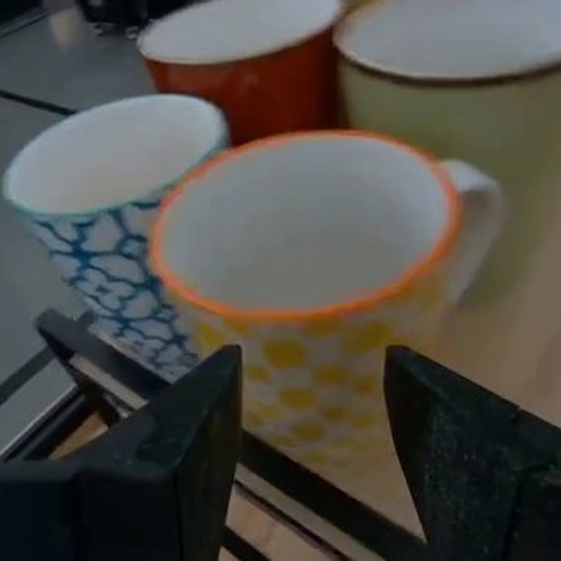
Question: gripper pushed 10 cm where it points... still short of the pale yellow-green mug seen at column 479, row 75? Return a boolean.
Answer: False

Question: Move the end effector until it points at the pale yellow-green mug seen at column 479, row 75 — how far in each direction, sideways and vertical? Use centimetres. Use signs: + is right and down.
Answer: 5.3, -6.3

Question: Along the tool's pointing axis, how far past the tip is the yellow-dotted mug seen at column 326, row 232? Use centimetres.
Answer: 6.9

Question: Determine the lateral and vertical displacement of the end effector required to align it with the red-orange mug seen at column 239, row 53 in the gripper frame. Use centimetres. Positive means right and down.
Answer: -2.5, -7.3

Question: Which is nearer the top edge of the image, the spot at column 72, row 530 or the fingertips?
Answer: The fingertips

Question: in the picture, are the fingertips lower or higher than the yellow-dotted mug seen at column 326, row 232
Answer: Lower

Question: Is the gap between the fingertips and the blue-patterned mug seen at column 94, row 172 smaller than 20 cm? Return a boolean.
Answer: True

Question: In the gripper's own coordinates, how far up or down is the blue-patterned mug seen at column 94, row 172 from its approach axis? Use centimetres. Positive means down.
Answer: -3.2

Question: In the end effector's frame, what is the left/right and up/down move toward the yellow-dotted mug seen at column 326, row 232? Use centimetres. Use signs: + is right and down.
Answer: 0.6, -1.4

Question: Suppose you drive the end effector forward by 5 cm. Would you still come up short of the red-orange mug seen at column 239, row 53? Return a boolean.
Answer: True

